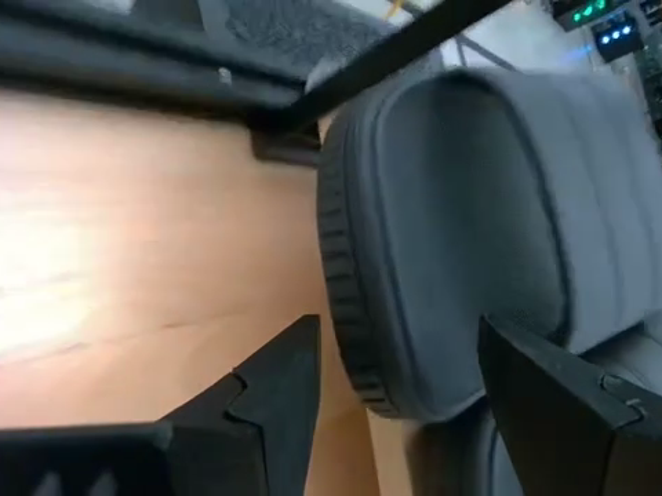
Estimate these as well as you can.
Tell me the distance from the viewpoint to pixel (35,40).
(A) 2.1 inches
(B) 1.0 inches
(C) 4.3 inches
C
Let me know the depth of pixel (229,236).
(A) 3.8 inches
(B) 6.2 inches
B
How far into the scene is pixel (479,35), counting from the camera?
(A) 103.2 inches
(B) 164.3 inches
A
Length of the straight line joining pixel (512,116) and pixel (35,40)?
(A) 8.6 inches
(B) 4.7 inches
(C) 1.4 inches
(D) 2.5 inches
B
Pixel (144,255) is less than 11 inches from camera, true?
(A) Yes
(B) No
A
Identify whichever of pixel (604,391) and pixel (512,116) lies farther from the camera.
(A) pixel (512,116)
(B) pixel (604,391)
A
